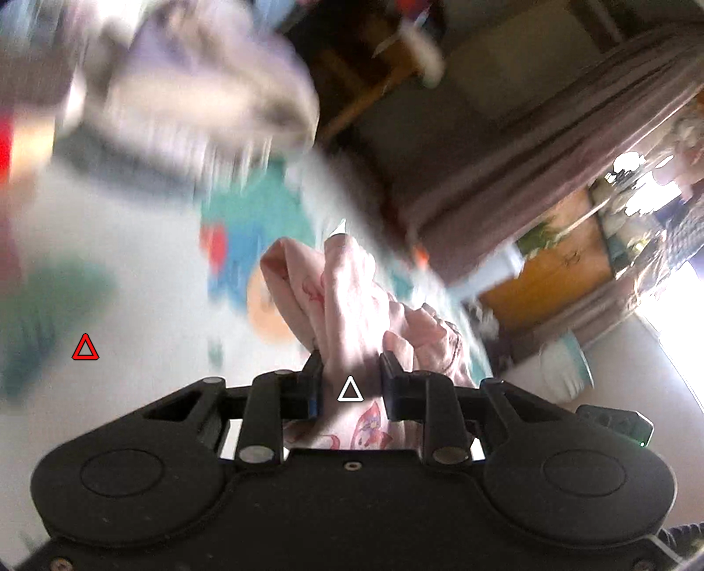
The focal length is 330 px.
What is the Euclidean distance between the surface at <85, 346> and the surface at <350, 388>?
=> Roughly 19.7 centimeters.
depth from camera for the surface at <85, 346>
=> I'd say 17.2 centimeters.
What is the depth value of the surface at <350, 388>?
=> Estimated at 12.8 centimeters.
